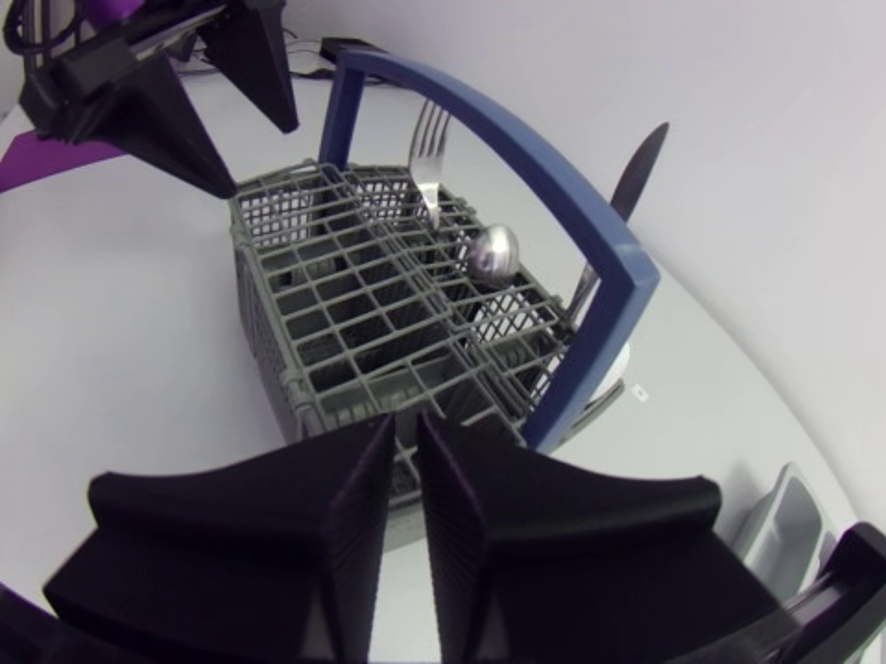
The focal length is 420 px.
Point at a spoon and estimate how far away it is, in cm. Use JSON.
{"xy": [491, 249], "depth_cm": 21.1}
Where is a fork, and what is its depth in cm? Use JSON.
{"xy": [429, 131], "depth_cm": 21.7}
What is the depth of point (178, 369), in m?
0.27
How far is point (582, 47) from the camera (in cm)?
55.9
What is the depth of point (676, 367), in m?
0.40
